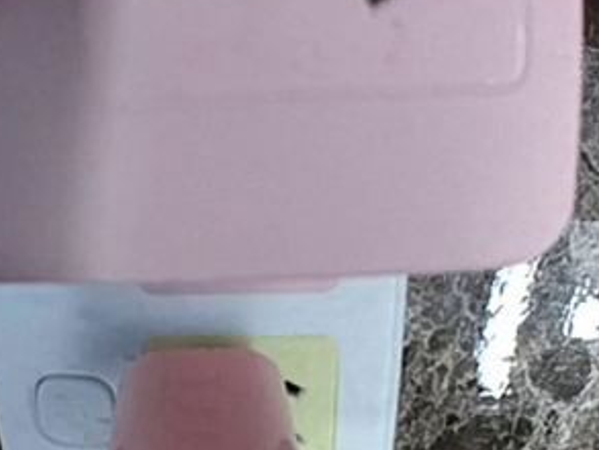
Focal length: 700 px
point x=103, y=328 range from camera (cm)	11.8
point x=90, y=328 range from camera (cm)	11.8
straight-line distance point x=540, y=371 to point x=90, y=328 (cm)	10.4
